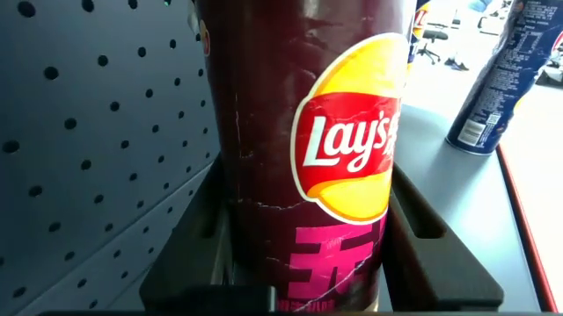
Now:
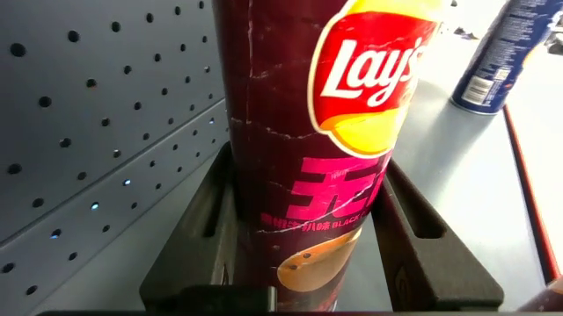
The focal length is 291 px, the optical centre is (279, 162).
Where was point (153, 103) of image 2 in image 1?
[149, 171]
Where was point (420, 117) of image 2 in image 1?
[416, 161]
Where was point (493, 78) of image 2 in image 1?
[485, 122]
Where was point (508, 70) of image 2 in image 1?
[498, 115]
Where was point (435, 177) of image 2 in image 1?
hidden
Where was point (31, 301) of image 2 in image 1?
out of view
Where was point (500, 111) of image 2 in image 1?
[493, 151]
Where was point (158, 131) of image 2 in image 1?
[153, 196]
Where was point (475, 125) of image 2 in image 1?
[470, 169]
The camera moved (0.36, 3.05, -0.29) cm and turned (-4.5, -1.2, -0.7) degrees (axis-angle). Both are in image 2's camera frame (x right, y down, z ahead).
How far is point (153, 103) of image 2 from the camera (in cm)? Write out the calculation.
Match in image 1: (149, 171)
Lens distortion: small
With the camera's turn undone = (149, 171) rotated by (4.5, 1.2, 0.7) degrees = (156, 147)
Shift in y = 147 - 103 = 44 px
Pixels from centre = 147 - 162 = -15 px
Depth = (focal length * move down - pixels from centre * move ahead) / shift = (291 * 3.05 - (-15) * (-0.29)) / 44 = (887.55 - 4.35) / 44 = 883.2 / 44 = 20.1 cm
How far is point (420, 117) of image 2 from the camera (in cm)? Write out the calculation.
Match in image 1: (416, 161)
Lens distortion: small
With the camera's turn undone = (416, 161) rotated by (4.5, 1.2, 0.7) degrees = (424, 140)
Shift in y = 140 - 117 = 23 px
Pixels from centre = 140 - 162 = -22 px
Depth = (focal length * move down - pixels from centre * move ahead) / shift = (291 * 3.05 - (-22) * (-0.29)) / 23 = (887.55 - 6.38) / 23 = 881.17 / 23 = 38.3 cm
